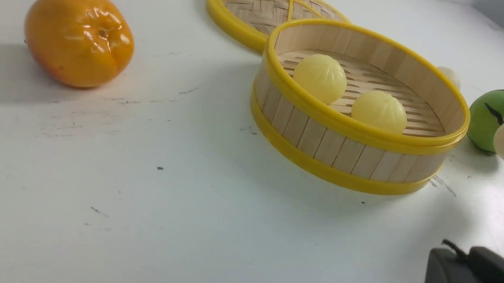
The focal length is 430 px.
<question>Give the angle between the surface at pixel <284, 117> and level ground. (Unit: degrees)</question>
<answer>84</answer>
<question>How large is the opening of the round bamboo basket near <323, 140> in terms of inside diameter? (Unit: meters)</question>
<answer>0.208</answer>
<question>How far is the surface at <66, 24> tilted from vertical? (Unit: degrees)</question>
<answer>44</answer>
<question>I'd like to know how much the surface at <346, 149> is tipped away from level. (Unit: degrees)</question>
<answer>86</answer>
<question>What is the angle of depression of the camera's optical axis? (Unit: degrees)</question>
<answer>36</answer>
